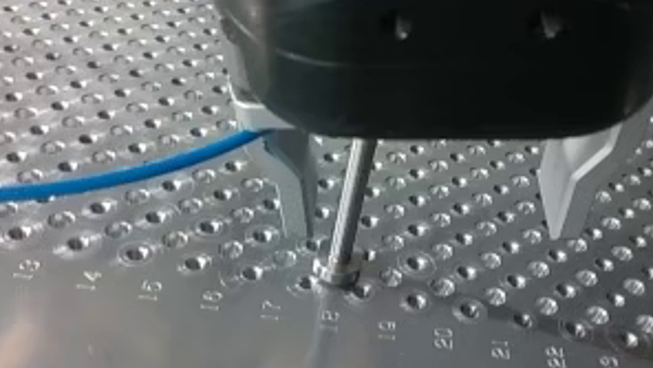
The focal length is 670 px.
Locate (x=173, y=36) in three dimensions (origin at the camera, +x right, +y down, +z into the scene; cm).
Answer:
(-8.3, -8.1, 37.4)

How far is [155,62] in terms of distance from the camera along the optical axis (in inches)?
13.68

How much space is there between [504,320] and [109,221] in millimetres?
148

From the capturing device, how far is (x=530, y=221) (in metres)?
0.289

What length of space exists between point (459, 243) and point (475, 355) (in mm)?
57

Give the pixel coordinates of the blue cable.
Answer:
(71, 186)

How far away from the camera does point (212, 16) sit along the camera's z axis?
15.83 inches

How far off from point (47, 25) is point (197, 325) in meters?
0.216

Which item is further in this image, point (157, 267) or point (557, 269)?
point (557, 269)

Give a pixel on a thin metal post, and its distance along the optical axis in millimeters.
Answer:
[347,217], 230 millimeters

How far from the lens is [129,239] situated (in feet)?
0.808

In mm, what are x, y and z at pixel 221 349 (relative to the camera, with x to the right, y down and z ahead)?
(-33, 52, 213)

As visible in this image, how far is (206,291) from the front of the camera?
0.231 m

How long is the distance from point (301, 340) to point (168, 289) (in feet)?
0.157

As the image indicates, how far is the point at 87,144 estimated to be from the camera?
286mm

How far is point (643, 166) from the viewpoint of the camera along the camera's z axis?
1.124 feet

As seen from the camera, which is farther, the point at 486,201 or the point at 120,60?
the point at 120,60

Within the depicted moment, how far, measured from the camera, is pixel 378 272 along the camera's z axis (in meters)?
0.251

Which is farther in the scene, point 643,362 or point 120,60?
point 120,60
